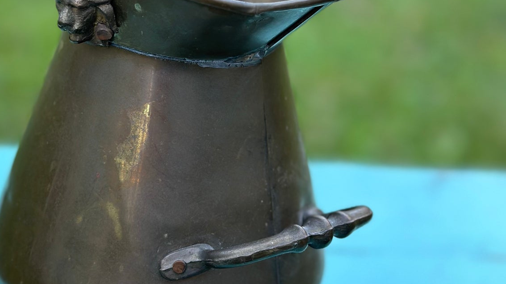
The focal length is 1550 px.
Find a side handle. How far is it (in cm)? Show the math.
Pixel: (268, 246)
Opposite edges: (161, 272), (371, 217)
Span in the image = √((371 − 161)² + (272 − 217)²) = 217 px
Actual span ≈ 10.3 cm
Depth = focal length × actual span / span in the image = 1550 × 10.3 / 217 = 73.6 cm
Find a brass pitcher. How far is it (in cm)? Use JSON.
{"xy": [160, 103], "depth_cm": 73.6}
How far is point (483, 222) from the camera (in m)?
1.065
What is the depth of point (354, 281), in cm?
99.2
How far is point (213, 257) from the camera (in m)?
0.731
